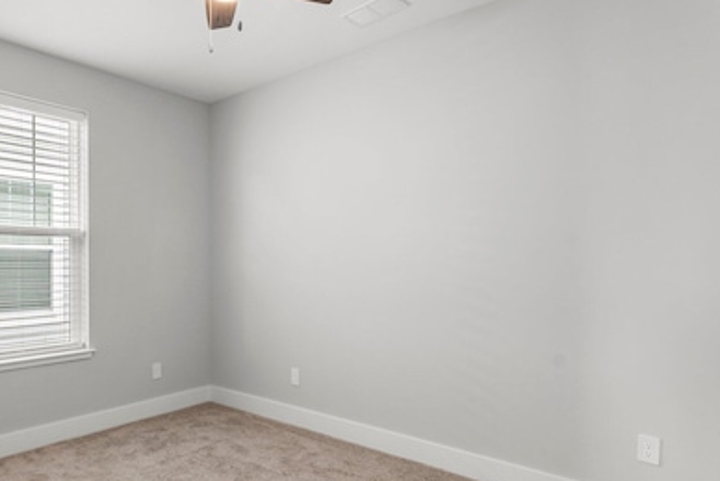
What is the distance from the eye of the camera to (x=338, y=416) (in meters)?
3.55

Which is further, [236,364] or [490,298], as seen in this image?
[236,364]

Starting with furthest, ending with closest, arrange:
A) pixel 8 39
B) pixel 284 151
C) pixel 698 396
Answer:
pixel 284 151 > pixel 8 39 > pixel 698 396

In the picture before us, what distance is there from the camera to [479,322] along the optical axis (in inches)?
119

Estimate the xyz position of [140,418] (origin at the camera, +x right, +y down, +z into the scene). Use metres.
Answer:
(-1.67, 1.35, 3.64)

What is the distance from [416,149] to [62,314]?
2.61m

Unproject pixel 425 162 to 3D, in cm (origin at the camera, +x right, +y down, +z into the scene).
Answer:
(36, -46, 324)

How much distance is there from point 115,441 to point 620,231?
3.17 metres

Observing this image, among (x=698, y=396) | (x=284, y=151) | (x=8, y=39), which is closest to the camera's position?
(x=698, y=396)

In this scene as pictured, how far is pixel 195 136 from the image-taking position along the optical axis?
4.26 meters

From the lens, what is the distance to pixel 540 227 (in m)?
2.85

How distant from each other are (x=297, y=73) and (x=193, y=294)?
6.40 feet

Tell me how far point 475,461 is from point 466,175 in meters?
1.59

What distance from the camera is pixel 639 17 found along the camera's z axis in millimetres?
2652

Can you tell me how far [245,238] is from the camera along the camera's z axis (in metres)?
4.12

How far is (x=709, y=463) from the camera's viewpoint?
2420 millimetres

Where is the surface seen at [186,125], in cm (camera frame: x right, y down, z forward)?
(-146, -95, 418)

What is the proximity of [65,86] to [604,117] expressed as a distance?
127 inches

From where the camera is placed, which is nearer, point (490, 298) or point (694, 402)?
point (694, 402)

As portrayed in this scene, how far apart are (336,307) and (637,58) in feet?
6.99

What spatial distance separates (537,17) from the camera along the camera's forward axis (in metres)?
2.90

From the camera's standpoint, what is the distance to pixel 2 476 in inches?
101

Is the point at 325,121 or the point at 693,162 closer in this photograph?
the point at 693,162
